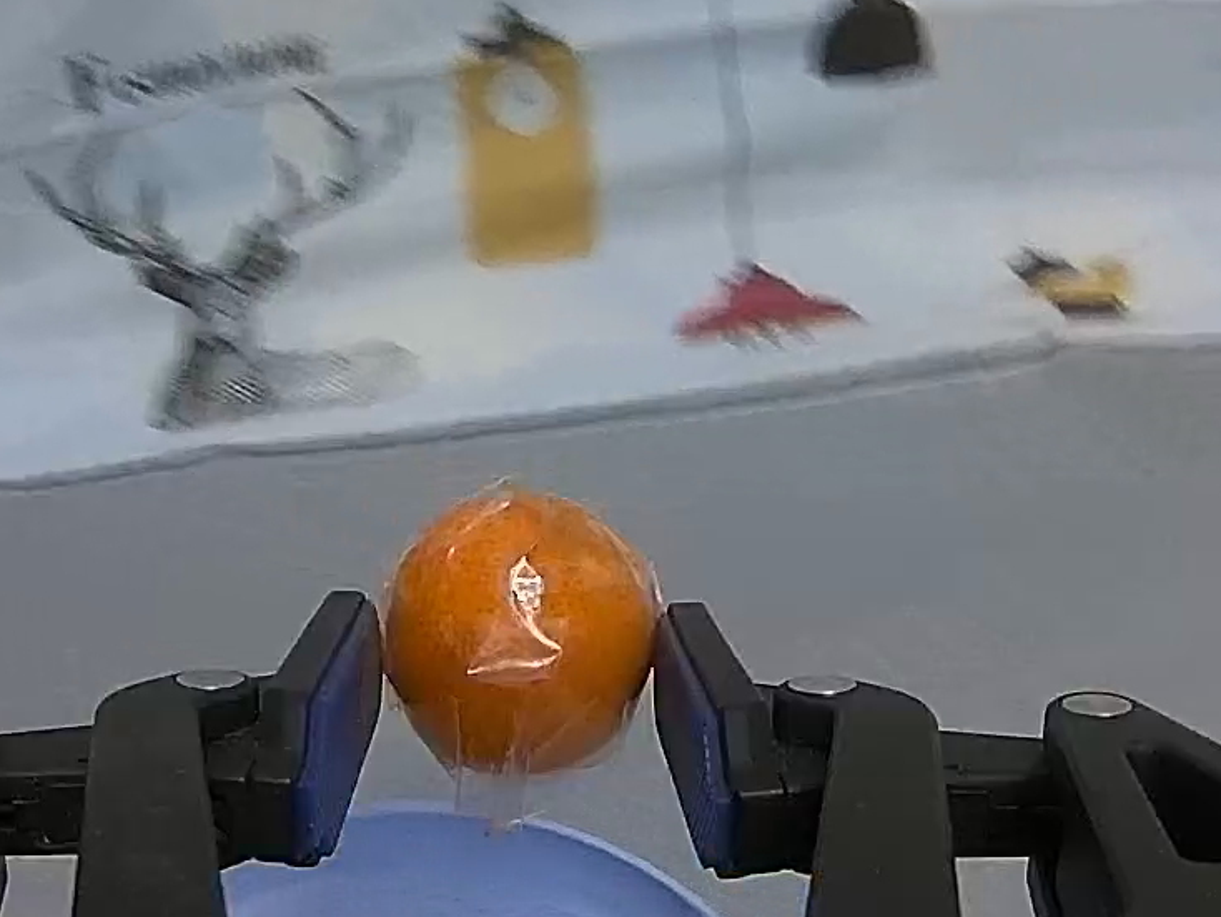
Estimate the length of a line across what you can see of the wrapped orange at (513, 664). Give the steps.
Real size: about 3.3 cm
Edges: (495, 776), (541, 493)
Size in the image = sqrt((541 - 495)^2 + (776 - 493)^2) = 287 px
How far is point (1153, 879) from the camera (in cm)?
6.3
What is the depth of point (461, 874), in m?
0.309
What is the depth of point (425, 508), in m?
0.467
